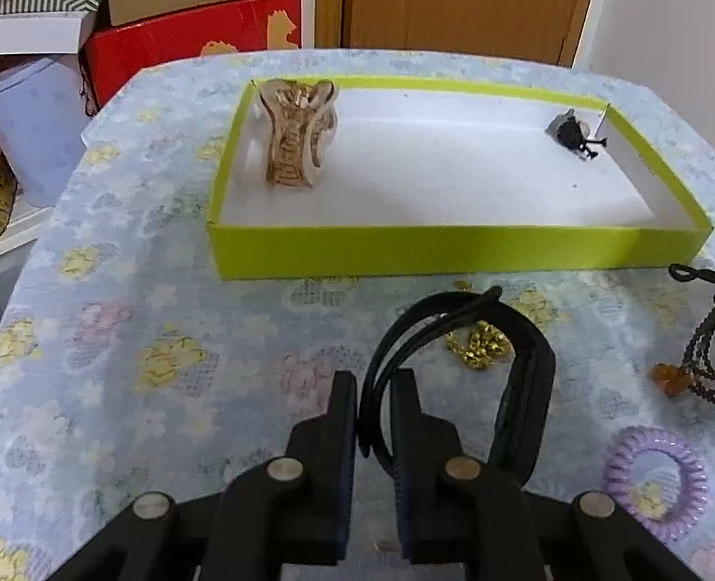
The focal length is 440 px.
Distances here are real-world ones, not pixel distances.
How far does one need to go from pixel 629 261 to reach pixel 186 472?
237 millimetres

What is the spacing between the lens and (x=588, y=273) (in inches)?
8.29

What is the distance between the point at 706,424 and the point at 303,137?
0.833 ft

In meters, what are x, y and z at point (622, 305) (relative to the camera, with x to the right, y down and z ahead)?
(0.137, 0.009, 0.197)

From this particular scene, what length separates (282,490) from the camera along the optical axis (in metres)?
0.069

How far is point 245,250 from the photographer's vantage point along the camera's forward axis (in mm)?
183

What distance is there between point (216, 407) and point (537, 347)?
4.56 inches

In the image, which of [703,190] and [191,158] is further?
[703,190]

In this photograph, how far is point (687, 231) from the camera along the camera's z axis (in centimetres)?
19.3

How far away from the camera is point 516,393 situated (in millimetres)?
117

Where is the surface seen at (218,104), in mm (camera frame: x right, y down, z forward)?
(-109, -144, 307)

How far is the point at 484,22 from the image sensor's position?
0.991 meters

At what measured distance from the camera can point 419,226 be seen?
178mm

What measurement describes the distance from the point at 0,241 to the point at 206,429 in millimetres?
700

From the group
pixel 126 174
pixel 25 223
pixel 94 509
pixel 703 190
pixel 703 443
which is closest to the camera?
pixel 94 509

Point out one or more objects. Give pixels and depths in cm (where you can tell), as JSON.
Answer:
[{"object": "small black hair tie", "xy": [577, 132]}, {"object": "black headband", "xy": [527, 386], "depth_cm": 11.6}, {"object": "lime-green tray", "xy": [448, 248], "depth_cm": 18.9}, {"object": "gold chain", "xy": [477, 340]}, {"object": "purple coil hair tie", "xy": [654, 471]}]

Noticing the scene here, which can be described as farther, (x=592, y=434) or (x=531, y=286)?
(x=531, y=286)

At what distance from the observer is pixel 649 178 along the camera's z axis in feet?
0.825
